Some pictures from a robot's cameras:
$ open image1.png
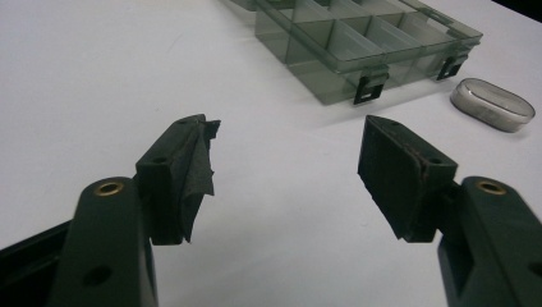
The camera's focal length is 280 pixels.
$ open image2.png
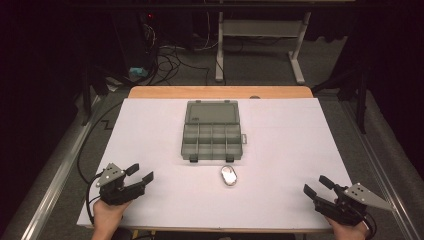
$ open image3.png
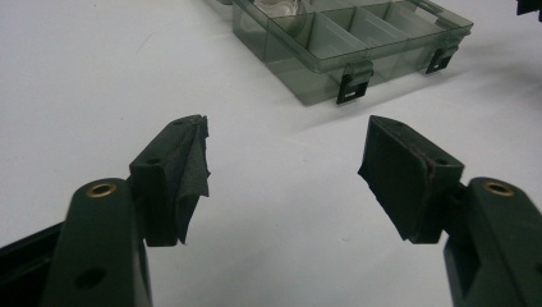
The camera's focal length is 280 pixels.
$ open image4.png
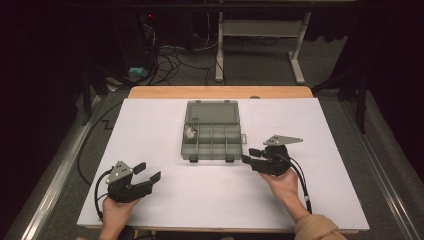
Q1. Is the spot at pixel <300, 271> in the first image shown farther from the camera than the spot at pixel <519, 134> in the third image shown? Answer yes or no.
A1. no

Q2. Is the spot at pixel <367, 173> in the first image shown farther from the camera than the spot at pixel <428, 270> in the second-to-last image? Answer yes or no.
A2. no

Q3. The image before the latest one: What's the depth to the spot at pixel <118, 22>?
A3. 256 mm

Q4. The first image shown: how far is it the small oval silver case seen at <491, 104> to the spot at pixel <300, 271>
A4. 227 mm

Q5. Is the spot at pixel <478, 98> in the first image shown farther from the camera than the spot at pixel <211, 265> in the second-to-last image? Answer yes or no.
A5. yes

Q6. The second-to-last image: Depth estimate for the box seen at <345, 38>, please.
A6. 216 mm

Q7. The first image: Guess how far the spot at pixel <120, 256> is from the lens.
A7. 53 mm

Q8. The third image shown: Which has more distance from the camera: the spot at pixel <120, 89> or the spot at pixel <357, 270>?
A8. the spot at pixel <120, 89>

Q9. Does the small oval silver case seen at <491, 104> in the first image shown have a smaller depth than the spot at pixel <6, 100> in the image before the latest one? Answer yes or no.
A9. no

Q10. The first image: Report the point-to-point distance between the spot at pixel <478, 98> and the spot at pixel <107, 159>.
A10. 295 mm

